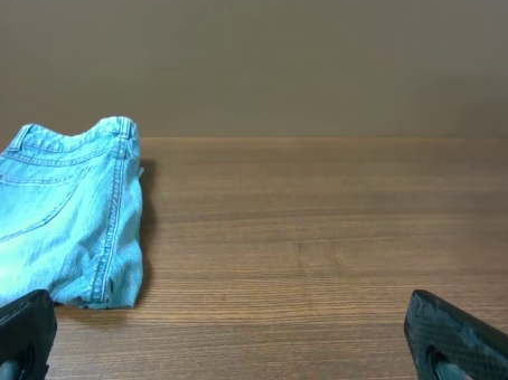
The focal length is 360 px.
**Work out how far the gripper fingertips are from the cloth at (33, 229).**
~0.311 metres

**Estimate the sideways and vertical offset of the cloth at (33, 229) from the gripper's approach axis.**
0.190 metres left, 0.121 metres down

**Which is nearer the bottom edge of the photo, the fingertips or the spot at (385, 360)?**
the spot at (385, 360)

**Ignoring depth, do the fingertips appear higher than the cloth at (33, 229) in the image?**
no

